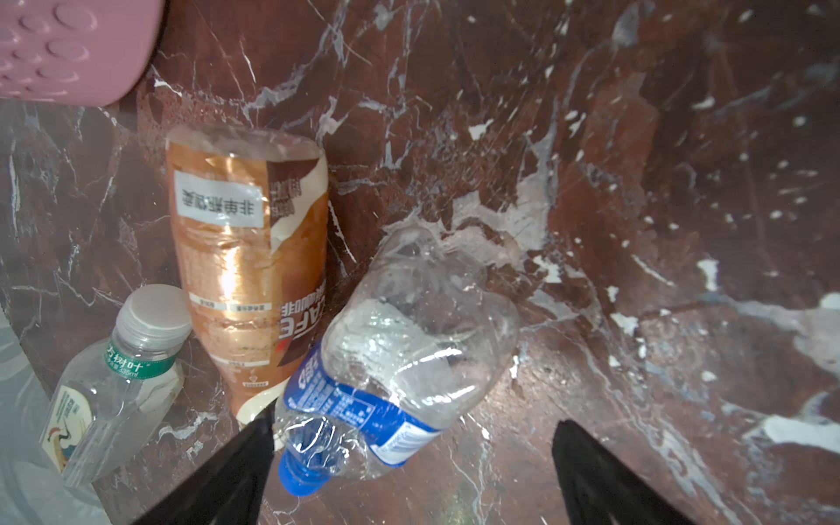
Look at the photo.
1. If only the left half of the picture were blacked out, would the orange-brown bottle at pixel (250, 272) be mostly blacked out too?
yes
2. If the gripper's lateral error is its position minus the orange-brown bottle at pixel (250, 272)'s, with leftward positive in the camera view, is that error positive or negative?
negative
